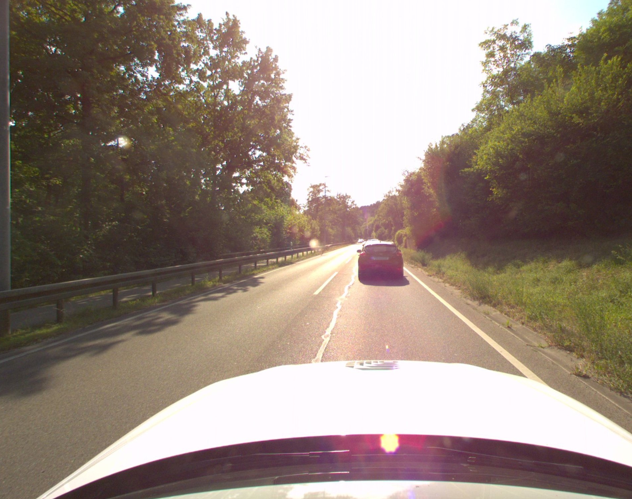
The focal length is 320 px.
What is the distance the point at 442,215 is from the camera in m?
25.3

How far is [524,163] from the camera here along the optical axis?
10.7m

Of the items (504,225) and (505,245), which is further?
(504,225)

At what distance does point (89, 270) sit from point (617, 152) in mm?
16814

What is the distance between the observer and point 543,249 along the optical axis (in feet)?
32.8

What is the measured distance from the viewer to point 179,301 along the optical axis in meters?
9.05

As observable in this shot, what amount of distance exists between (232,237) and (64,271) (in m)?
12.6

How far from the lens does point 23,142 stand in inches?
263

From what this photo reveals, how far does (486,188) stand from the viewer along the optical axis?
14444mm

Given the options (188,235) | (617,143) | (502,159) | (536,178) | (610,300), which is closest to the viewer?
(610,300)

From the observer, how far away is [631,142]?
7.29 metres

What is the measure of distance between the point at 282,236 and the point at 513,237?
22010mm

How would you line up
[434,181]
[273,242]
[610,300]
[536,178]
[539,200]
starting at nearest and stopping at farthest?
[610,300] → [536,178] → [539,200] → [434,181] → [273,242]

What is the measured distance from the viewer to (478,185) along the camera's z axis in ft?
47.2

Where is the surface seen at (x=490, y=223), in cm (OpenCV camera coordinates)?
(913, -134, 1565)

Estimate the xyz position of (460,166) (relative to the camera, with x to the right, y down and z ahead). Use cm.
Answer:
(826, -465, 1724)

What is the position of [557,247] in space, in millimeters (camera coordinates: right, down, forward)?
(8045, -62, 9623)

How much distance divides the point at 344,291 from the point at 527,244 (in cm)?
787

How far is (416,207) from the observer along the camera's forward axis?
28588mm

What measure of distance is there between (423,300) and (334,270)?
328 inches

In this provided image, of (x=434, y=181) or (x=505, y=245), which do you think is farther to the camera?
(x=434, y=181)

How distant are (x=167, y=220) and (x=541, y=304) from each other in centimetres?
1522

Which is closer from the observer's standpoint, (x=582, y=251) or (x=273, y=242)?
(x=582, y=251)
